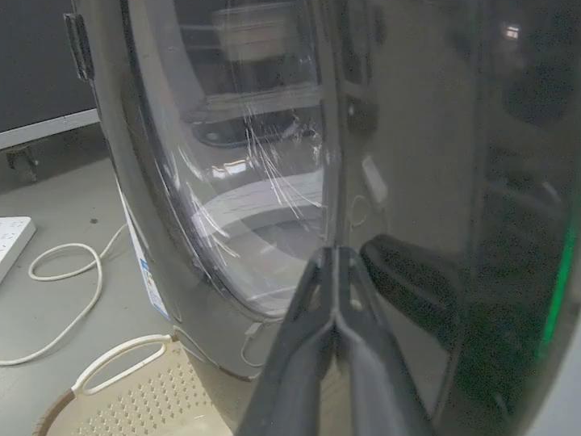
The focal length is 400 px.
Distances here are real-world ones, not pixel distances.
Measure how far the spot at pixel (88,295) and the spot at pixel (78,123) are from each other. around 21.8 in
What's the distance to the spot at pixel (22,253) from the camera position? around 35.3 in
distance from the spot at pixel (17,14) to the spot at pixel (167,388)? around 35.3 in
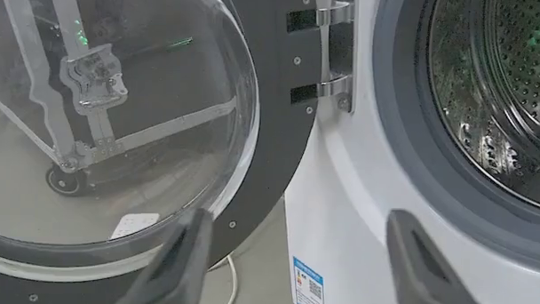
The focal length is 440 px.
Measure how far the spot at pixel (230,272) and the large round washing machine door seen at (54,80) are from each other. around 24.4 in
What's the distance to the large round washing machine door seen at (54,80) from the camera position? around 13.3 in
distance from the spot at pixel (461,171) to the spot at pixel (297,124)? around 7.4 in
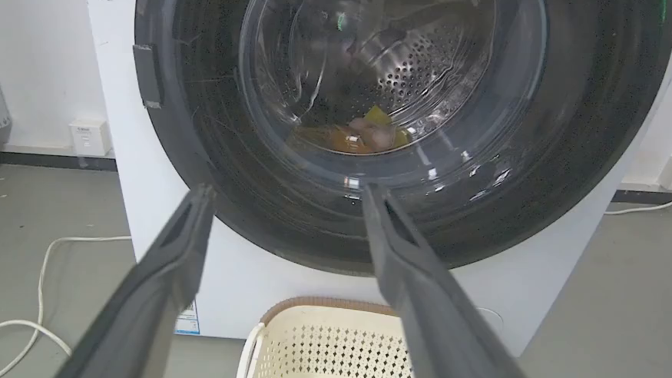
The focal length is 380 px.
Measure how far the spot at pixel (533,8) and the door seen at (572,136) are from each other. around 5.2 in
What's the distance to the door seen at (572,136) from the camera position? around 15.8 in
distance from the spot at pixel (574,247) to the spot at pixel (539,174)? around 6.8 in
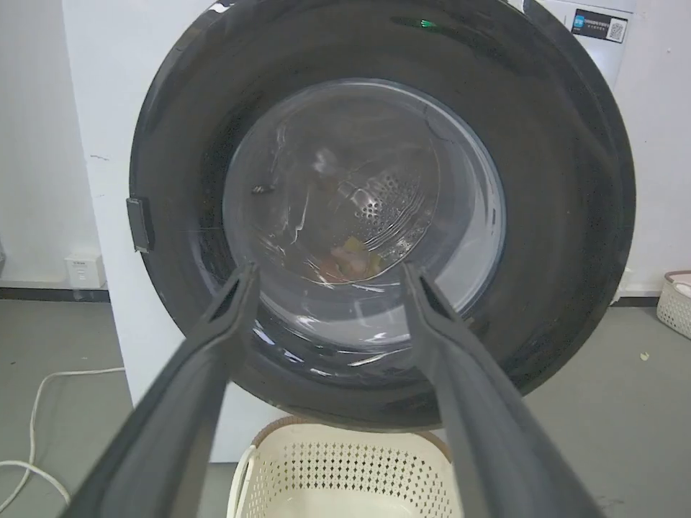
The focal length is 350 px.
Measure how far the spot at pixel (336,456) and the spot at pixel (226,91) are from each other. around 22.0 in
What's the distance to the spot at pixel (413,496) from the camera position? around 22.7 in
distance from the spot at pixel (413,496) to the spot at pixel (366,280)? around 14.7 in
